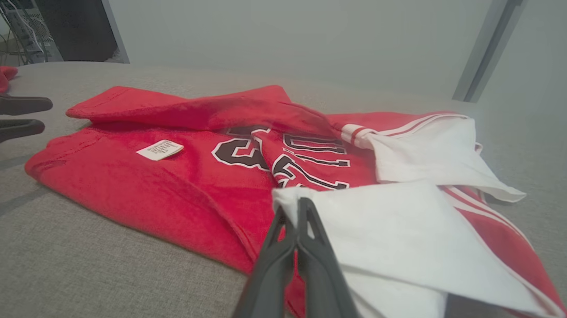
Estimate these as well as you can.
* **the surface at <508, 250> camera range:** 12.8 centimeters
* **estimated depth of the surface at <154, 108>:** 24.9 centimeters
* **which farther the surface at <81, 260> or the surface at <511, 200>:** the surface at <511, 200>
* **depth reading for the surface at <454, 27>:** 56.2 centimeters
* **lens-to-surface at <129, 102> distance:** 26.8 centimeters
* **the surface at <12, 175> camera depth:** 21.5 centimeters
